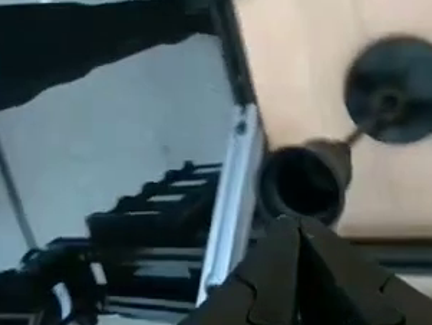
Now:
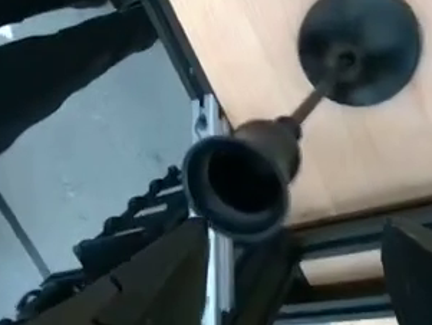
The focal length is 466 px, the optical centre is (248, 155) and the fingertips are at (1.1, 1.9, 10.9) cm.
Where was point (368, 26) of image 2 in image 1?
[412, 76]
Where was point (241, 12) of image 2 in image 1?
[299, 40]
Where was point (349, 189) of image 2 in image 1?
[365, 215]
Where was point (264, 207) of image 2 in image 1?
[316, 214]
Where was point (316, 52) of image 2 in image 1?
[365, 90]
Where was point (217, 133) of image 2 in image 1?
[255, 140]
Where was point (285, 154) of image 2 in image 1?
[344, 172]
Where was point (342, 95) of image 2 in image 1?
[376, 130]
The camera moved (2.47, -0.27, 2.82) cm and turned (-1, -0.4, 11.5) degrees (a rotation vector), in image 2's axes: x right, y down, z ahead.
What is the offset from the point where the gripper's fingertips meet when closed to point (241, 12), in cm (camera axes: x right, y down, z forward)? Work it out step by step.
In image 1: (299, 40)
Lens distortion: small
With the camera's turn undone = (299, 40) rotated by (1, 0.4, -11.5) degrees = (278, 23)
Disparity in x = 278 - 241 = 37 px
Pixels from centre = 278 - 248 = 30 px
Depth = (focal length * move right - pixels from centre * move ahead) / disparity = (466 * 2.47 - 30 * 2.82) / 37 = (1151.02 - 84.6) / 37 = 1066.42 / 37 = 28.8 cm
Right of the camera = (x - centre x) * depth / focal length = (241 - 248) * 28.8 / 466 = -0.4 cm
Down from the camera = (y - centre y) * depth / focal length = (12 - 155) * 28.8 / 466 = -8.8 cm
Offset = (right, down, depth) - fingertips = (-0.4, -8.8, 28.8) - (1.1, 1.9, 10.9) = (-1.5, -10.7, 17.9) cm
Would the fingertips close on that exact spot? no
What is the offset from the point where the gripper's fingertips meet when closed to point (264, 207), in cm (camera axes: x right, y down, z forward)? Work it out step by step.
In image 1: (316, 214)
Lens distortion: small
With the camera's turn undone = (316, 214) rotated by (1, 0.4, -11.5) degrees = (329, 191)
Disparity in x = 329 - 264 = 65 px
Pixels from centre = 329 - 248 = 81 px
Depth = (focal length * move right - pixels from centre * move ahead) / disparity = (466 * 2.47 - 81 * 2.82) / 65 = (1151.02 - 228.42) / 65 = 922.6 / 65 = 14.2 cm
Right of the camera = (x - centre x) * depth / focal length = (264 - 248) * 14.2 / 466 = 0.5 cm
Down from the camera = (y - centre y) * depth / focal length = (207 - 155) * 14.2 / 466 = 1.6 cm
Offset = (right, down, depth) - fingertips = (0.5, 1.6, 14.2) - (1.1, 1.9, 10.9) = (-0.6, -0.3, 3.3) cm
Would the fingertips close on that exact spot? no
